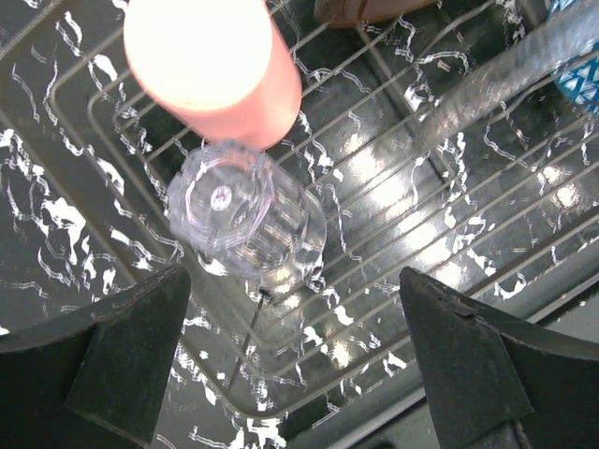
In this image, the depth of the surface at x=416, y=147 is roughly 30.3 cm.
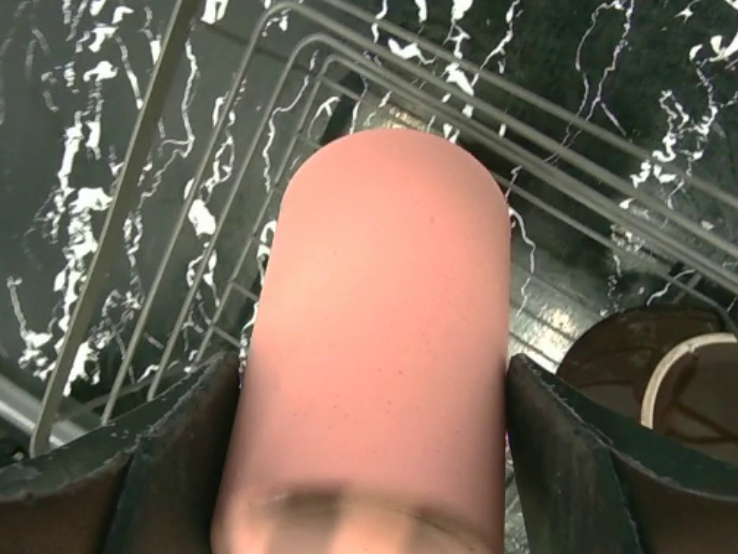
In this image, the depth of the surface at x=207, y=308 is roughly 35.7 cm.
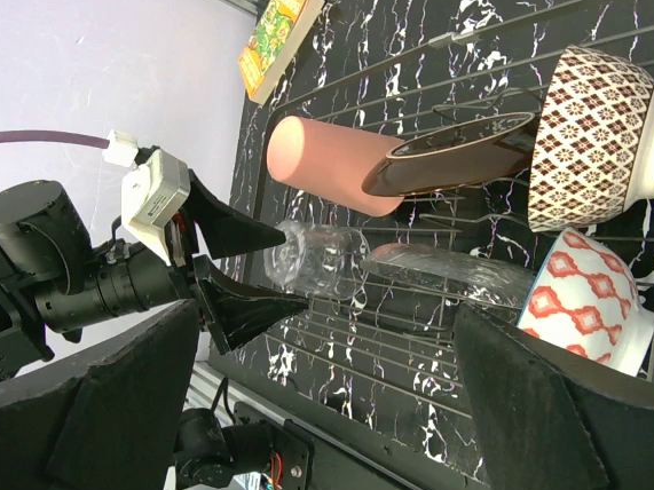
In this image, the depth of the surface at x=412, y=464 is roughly 44.3 cm.
